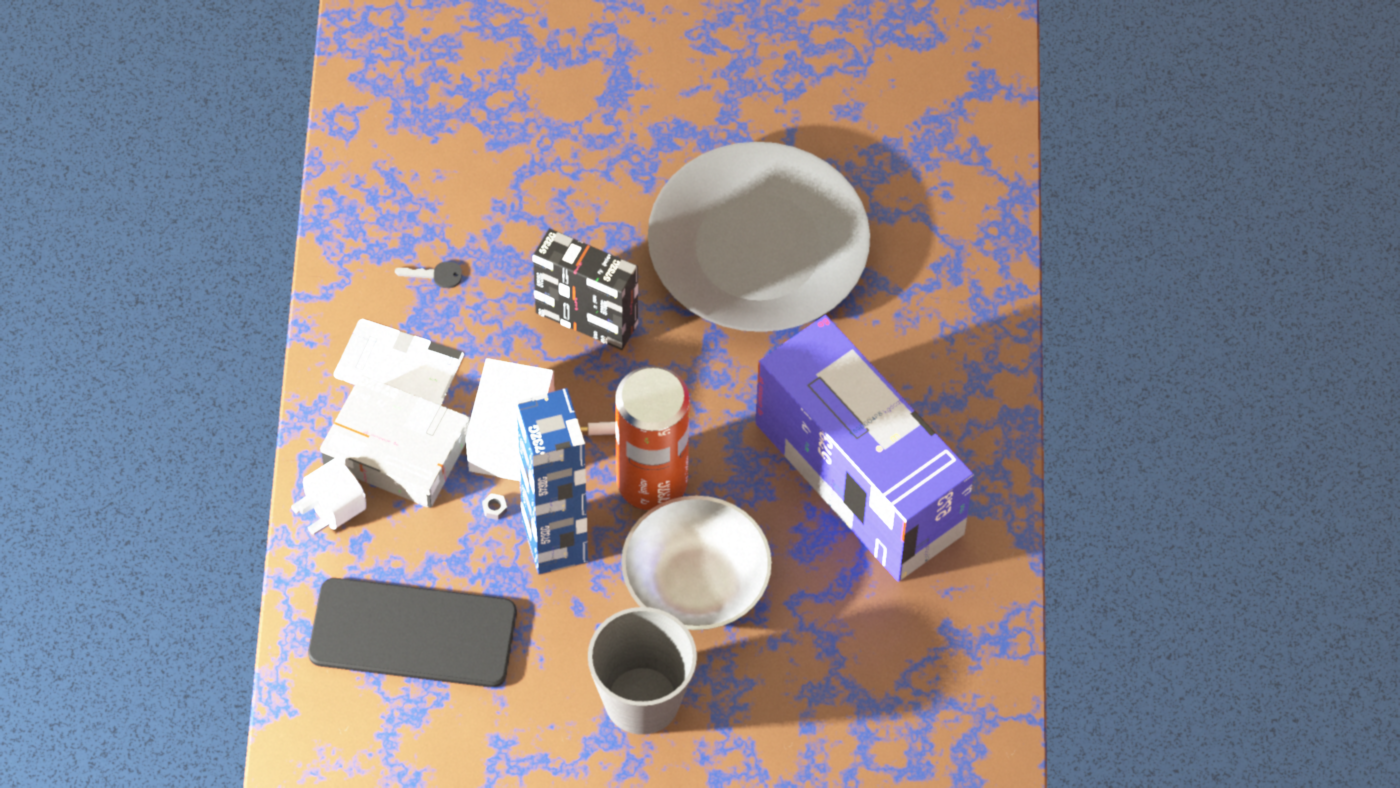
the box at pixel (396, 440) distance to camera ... 2.95 m
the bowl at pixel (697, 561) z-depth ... 2.93 m
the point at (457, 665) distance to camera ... 2.88 m
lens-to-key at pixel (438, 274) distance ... 3.05 m
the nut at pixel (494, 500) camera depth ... 2.95 m
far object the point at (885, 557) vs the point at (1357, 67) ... the point at (1357, 67)
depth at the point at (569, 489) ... 2.82 m
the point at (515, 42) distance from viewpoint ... 3.16 m
